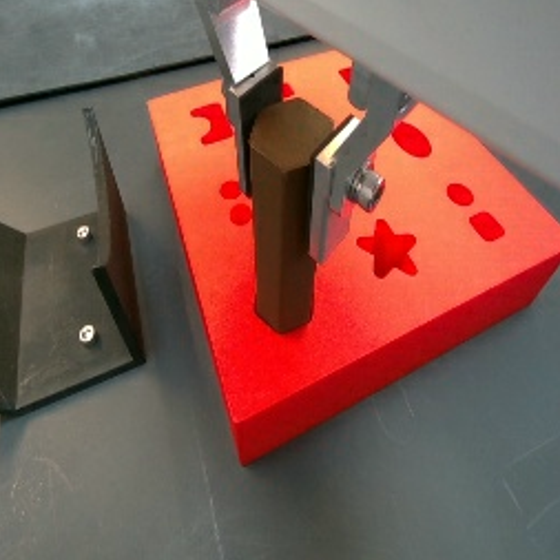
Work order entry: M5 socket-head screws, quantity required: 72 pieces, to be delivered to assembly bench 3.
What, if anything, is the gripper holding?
A brown hexagonal peg

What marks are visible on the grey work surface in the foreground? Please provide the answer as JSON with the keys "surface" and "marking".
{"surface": "grey work surface", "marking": "thin, light scratches"}

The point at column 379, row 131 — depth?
It's 9.8 cm away.

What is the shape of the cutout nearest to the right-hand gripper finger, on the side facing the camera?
The cutout is shaped like a five-pointed star.

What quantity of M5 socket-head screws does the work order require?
72 pieces

